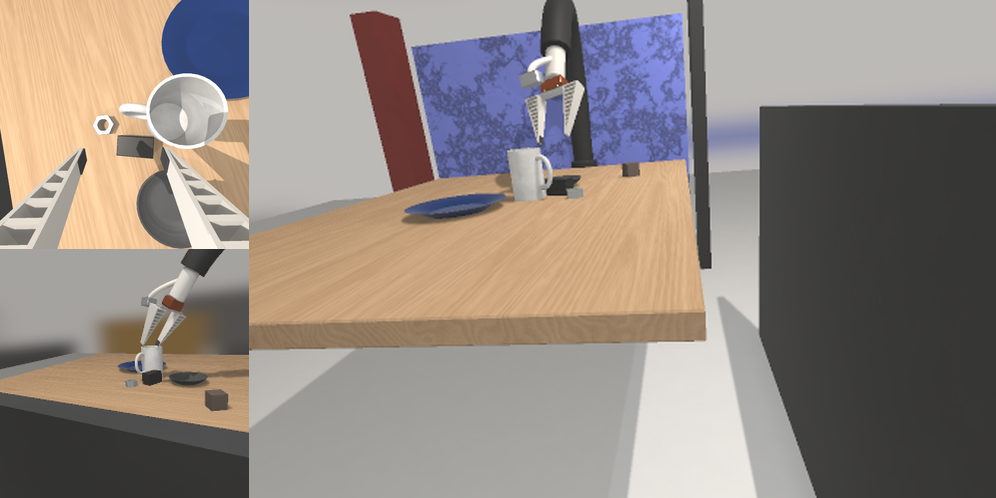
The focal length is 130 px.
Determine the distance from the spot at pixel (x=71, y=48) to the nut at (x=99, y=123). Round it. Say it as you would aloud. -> seventeen centimetres
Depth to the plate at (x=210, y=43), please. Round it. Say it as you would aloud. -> twenty-one centimetres
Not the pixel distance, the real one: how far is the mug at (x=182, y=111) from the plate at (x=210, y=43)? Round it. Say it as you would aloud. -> twelve centimetres
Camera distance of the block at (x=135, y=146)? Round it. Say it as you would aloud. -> nineteen centimetres
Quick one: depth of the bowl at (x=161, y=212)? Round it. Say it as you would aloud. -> twenty centimetres
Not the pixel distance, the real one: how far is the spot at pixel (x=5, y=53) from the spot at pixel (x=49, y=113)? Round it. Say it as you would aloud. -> nineteen centimetres
